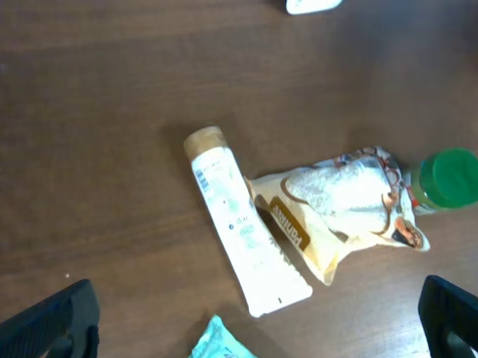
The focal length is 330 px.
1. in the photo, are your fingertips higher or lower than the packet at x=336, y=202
Lower
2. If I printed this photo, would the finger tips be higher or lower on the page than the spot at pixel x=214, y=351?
Higher
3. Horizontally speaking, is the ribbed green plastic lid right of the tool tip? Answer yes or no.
Yes
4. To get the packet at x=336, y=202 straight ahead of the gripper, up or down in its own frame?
Down
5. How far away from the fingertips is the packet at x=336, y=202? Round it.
Approx. 12 in
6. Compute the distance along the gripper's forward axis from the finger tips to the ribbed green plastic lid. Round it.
Approx. 10 in
